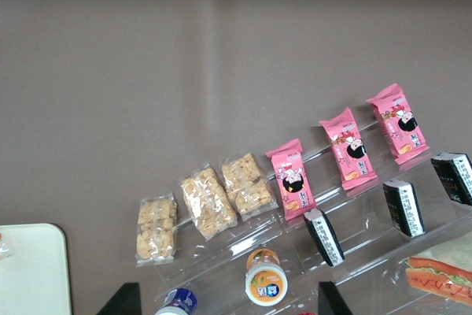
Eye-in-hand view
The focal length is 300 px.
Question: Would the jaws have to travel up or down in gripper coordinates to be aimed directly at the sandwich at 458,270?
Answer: Down.

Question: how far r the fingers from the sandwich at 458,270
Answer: 31.7cm.

